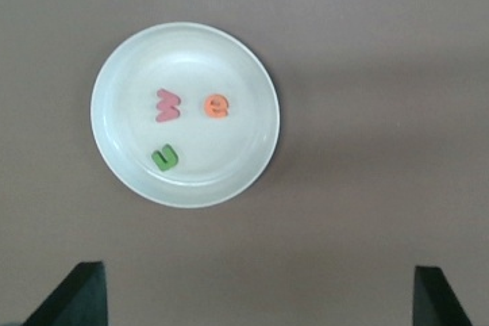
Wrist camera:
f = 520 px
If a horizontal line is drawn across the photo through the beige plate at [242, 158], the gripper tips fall below it.
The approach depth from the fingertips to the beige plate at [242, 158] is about 40.1 cm.
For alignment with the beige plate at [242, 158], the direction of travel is left.
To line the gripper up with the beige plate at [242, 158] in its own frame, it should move 4.7 cm to the left and 6.6 cm down.
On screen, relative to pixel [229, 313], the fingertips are higher.
